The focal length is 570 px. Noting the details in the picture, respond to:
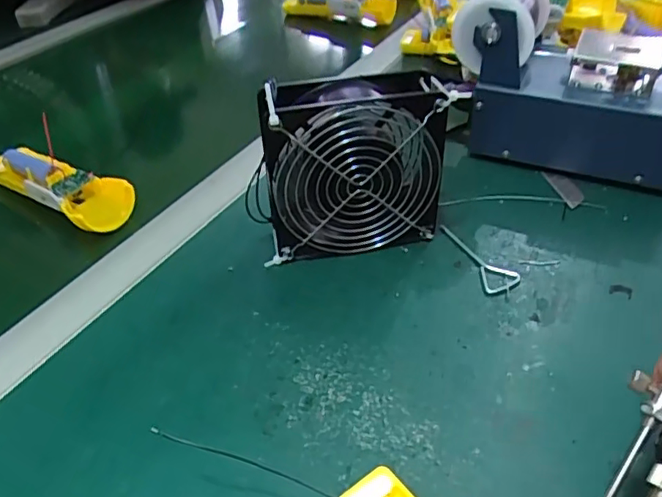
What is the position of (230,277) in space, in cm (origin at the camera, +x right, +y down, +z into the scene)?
(-7.2, 2.1, 41.2)

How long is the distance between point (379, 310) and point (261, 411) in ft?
0.344

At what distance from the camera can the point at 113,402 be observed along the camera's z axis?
0.337m

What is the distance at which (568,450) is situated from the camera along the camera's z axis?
11.94 inches

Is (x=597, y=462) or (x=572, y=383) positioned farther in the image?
(x=572, y=383)

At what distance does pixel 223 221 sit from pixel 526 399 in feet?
0.860

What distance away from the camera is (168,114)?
1.645 metres

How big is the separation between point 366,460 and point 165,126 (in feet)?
5.101

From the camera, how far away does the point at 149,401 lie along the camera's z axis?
336 mm

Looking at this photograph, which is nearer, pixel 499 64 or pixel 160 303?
pixel 160 303

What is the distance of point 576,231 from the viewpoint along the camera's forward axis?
17.07 inches

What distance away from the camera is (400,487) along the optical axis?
27.7 cm

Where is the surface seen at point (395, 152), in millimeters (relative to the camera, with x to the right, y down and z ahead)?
(42, -63, 375)

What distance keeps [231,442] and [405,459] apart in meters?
0.095

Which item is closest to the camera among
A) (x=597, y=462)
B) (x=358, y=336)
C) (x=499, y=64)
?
(x=597, y=462)

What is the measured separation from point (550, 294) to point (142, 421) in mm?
273

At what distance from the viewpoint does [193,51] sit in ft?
4.405

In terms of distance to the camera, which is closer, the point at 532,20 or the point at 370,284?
the point at 370,284

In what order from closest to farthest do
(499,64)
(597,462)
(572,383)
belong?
(597,462) < (572,383) < (499,64)

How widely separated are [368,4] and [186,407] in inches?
25.10

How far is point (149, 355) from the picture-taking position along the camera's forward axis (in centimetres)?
35.9

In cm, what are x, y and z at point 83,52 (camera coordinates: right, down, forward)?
(-38.9, -30.8, 91.1)

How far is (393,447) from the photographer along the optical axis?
309 mm
